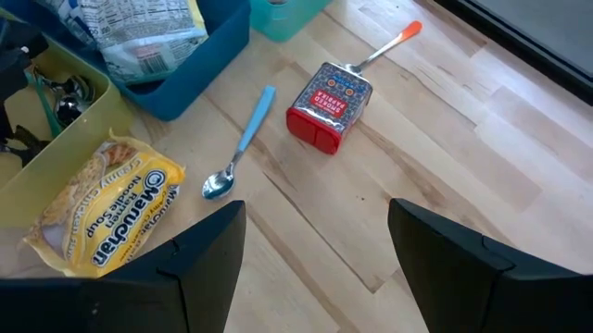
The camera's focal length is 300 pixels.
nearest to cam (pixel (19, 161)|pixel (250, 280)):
Pixel (250, 280).
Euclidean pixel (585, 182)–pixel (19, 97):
0.68 metres.
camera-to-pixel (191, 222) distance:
0.32 metres.
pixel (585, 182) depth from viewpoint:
0.33 metres.
